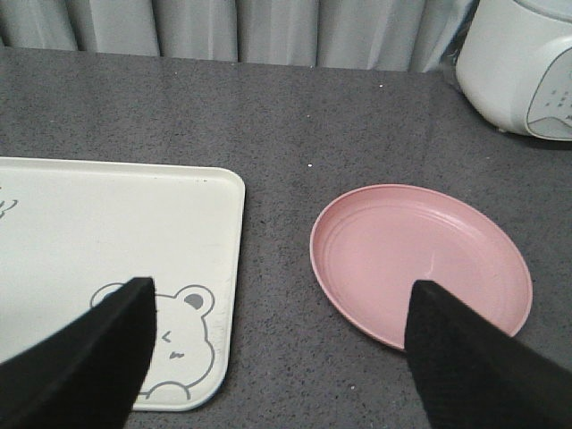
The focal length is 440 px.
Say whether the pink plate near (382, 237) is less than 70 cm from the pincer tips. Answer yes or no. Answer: yes
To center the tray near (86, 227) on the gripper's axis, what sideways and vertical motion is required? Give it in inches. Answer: left: 7.6 in and down: 4.4 in
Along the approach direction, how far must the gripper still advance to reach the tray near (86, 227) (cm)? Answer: 30.1 cm
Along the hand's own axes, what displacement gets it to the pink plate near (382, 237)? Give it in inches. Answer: right: 4.0 in, down: 4.9 in and forward: 11.9 in
